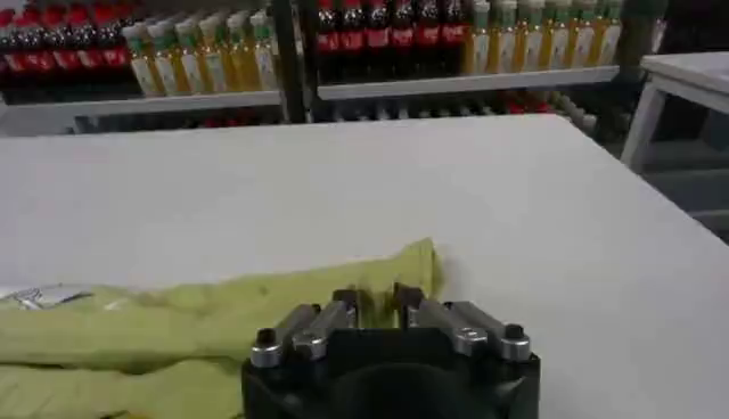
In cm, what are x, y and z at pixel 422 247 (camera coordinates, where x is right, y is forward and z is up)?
(4.5, 32.1, -2.6)

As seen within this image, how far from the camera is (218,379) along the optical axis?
9.16 inches

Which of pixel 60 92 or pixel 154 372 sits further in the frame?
pixel 60 92

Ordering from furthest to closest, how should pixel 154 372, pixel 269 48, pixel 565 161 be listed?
pixel 269 48 > pixel 565 161 > pixel 154 372

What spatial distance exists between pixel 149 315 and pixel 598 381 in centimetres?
30.6

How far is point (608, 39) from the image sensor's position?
1063 millimetres

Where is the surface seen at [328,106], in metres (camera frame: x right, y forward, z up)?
(-0.127, 1.183, 0.346)

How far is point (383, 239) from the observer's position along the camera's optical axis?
37.2 cm

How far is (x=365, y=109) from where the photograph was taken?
4.292 feet

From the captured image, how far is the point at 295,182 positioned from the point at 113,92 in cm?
99.7

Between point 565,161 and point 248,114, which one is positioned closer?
point 565,161

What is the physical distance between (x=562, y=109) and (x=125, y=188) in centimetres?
126.5

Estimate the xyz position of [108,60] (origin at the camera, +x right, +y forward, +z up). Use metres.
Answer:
(-0.755, 1.081, 0.452)

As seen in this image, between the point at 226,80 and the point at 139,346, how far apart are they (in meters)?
1.032

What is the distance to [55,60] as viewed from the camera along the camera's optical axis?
1.078 meters

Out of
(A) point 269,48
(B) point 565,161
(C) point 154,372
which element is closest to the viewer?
(C) point 154,372

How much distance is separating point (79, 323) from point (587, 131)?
4.427ft

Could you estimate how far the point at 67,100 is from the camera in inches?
43.70

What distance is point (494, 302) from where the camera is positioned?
295 millimetres

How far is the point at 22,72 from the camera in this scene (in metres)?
1.089

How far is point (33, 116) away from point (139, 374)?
128.2cm

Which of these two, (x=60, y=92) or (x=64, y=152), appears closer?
(x=64, y=152)

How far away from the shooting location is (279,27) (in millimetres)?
945
